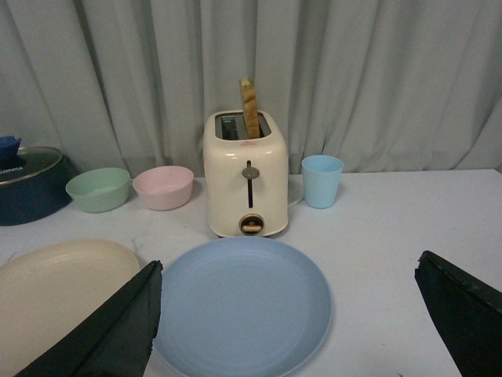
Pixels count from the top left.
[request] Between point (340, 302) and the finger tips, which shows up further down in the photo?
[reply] point (340, 302)
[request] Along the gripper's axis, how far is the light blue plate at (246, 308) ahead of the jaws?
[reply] approx. 7.8 inches
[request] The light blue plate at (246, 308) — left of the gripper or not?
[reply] yes
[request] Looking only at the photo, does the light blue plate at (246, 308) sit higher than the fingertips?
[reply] no
